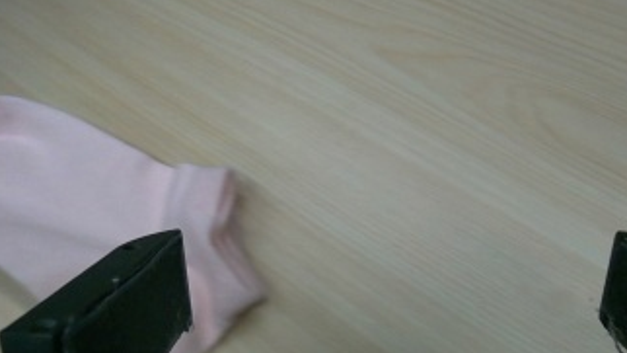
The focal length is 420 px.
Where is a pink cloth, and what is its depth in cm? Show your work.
Location: (57, 192)
Endpoints: (33, 295), (136, 150)
Span in pixels = sqrt((136 - 33)^2 + (295 - 150)^2) = 178 px
Real span ≈ 8.0 cm
Depth = focal length * real span / span in pixels = 420 * 8.0 / 178 = 18.9 cm
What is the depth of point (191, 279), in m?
0.185
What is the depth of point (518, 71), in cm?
22.8
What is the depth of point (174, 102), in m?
0.231
